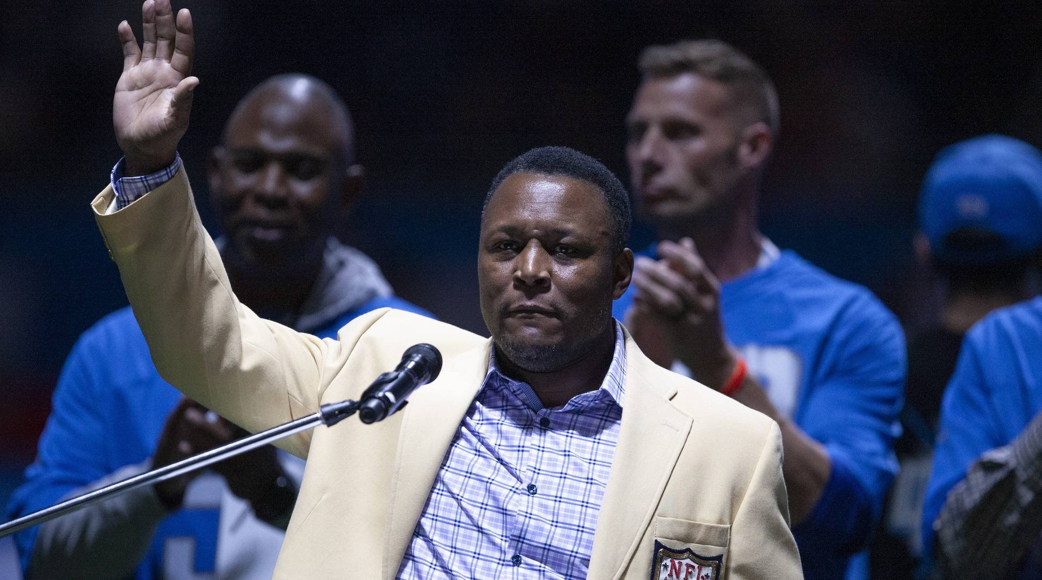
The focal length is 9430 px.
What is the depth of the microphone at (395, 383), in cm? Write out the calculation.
Opposite edges: (361, 421), (437, 348)
True span parallel to the image plane ≈ 10.8 cm
Span in pixels = √((437 - 361)² + (421 - 348)²) = 105 px
Depth = focal length × true span / span in pixels = 9430 × 10.8 / 105 = 969.9 cm
